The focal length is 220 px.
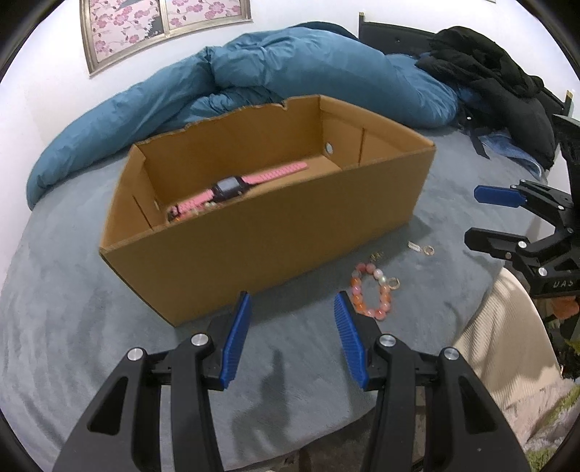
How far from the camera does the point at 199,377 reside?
58 millimetres

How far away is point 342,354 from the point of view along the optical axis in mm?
160

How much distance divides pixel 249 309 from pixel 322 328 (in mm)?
91

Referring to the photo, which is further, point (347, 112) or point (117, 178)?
point (117, 178)

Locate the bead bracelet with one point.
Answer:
(372,291)

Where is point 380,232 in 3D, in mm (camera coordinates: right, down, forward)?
(100, -14, 233)

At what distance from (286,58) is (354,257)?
46.5 cm

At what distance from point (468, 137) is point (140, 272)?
0.885m

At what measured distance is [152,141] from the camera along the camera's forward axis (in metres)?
0.233

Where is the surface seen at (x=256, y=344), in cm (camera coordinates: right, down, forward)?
(-2.8, 8.1, 16.9)

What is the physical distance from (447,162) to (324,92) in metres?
0.325

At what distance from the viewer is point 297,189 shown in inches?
5.19

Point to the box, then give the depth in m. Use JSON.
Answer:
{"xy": [261, 240], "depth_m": 0.150}

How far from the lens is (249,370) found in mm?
154

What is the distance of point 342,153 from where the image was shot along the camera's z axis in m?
0.324

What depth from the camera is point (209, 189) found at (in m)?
0.320

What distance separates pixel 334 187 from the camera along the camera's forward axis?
0.477 feet

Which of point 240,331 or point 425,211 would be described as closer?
point 240,331

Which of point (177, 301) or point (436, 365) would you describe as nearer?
point (436, 365)
